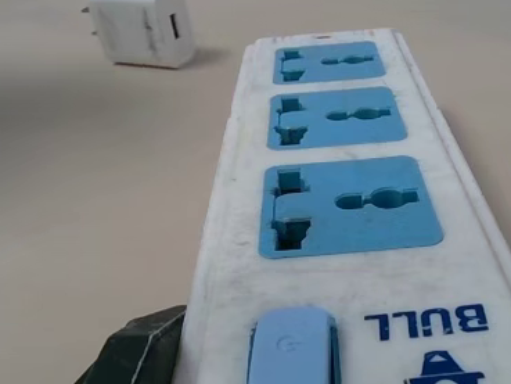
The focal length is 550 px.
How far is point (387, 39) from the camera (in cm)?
18.3
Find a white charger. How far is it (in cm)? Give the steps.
Position in the image: (140, 17)
Opposite edges: (93, 21), (190, 26)
Size in pixels = √((190 - 93)² + (26 - 21)²) = 97 px
True size ≈ 5.0 cm
Distance from the camera = focal length × true size / size in pixels = 550 × 5.0 / 97 = 28.4 cm
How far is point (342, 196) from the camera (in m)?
0.107
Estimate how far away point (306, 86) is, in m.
0.152
